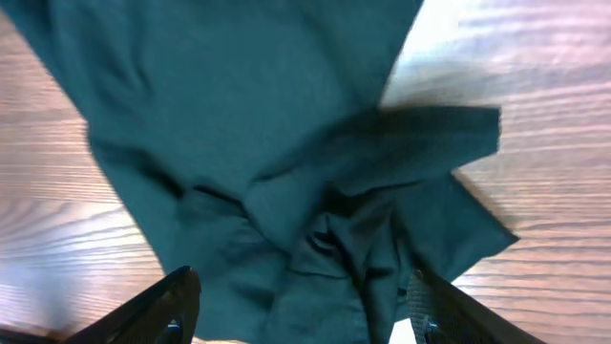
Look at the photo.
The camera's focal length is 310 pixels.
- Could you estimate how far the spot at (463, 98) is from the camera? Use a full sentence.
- From the viewpoint of this photo, the spot at (463, 98) is 183 millimetres away.
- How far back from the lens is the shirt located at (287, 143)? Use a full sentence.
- The distance from the camera to the shirt located at (287, 143) is 219 millimetres.
